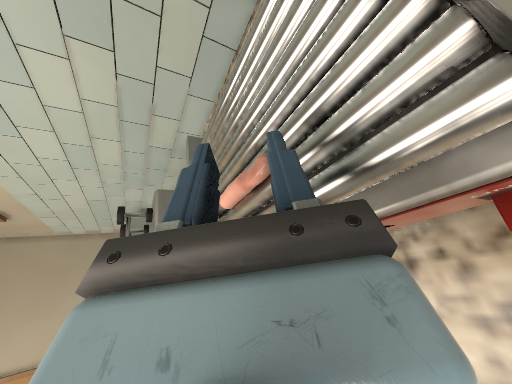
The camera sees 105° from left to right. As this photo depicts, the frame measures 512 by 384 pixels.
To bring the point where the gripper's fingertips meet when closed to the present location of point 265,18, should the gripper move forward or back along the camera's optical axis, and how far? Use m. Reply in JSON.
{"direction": "forward", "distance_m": 0.088}

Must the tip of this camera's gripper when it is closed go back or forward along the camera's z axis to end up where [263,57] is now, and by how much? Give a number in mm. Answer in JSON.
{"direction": "forward", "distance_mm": 75}

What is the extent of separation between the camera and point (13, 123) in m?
0.521

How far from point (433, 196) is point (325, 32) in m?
0.138

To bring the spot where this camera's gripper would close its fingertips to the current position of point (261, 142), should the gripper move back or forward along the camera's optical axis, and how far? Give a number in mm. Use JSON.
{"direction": "forward", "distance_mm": 85}

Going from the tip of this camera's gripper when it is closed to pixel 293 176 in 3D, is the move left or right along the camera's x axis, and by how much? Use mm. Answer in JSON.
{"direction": "right", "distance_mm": 30}

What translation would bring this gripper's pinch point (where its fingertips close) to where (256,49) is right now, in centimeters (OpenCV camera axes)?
(1.2, -14.6, 9.2)

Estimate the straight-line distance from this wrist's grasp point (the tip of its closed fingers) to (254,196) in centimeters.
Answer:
8.5

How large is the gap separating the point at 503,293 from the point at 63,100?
0.806 m

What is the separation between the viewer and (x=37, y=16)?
1.117 feet

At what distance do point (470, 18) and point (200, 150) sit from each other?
144 millimetres

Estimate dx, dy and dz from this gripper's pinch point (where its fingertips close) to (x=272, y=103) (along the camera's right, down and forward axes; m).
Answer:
(0.028, -0.064, 0.057)

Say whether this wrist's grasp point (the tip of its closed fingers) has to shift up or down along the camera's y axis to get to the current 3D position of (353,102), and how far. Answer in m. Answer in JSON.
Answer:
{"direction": "up", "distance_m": 0.028}

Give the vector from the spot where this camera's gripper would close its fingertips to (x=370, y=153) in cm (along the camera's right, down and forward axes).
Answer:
(7.8, 0.7, -3.6)

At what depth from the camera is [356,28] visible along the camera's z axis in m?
0.136

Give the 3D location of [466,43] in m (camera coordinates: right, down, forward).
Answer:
(0.092, -0.065, 0.086)

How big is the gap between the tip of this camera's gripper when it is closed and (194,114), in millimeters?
517

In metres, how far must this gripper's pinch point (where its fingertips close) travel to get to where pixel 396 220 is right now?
0.136

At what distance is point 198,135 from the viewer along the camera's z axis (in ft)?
2.234

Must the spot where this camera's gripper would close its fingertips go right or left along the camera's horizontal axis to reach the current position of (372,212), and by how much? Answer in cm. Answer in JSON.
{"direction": "right", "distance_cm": 4.8}
